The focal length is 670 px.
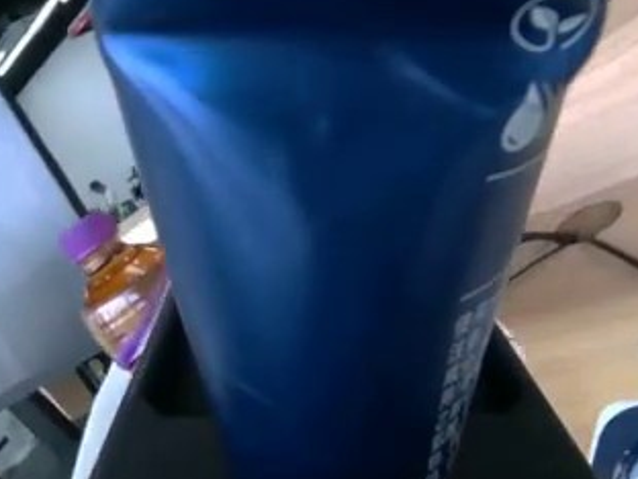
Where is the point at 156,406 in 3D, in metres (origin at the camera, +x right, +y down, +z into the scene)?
(-0.020, 0.020, 0.081)

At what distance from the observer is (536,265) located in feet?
1.578

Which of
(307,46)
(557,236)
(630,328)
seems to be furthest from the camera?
(557,236)

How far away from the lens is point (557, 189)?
511 millimetres

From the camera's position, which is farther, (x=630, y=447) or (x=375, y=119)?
(x=630, y=447)

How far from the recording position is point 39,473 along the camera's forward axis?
783 millimetres

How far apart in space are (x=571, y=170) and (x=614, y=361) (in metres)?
0.181

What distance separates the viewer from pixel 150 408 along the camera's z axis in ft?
0.261

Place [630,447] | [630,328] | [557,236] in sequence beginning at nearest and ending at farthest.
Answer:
[630,447], [630,328], [557,236]

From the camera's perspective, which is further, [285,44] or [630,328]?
[630,328]

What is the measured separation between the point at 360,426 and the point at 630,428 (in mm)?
189

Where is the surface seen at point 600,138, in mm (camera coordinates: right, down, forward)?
(190, -69, 471)

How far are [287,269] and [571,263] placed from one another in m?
0.440

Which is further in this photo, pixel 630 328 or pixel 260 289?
pixel 630 328

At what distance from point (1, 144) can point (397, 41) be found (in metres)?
0.638

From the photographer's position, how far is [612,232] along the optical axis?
45.3 centimetres

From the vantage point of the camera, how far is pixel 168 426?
78 mm

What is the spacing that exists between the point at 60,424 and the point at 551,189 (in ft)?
1.891

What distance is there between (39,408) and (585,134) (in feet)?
2.029

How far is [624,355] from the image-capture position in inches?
14.02

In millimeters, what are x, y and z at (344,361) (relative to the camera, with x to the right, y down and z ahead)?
(2, 10, 55)

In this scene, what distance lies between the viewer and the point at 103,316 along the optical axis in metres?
0.342

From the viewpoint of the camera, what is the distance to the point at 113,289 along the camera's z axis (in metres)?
0.344
